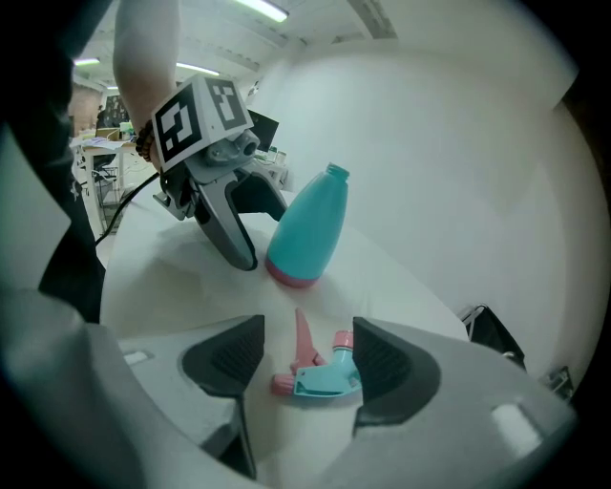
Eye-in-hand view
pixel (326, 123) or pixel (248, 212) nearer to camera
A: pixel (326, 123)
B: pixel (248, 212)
B
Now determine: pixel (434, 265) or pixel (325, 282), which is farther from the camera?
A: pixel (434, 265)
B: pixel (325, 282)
A
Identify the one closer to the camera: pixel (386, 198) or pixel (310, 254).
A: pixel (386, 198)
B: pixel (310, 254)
B
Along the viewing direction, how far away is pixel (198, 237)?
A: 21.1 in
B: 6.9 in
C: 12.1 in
B
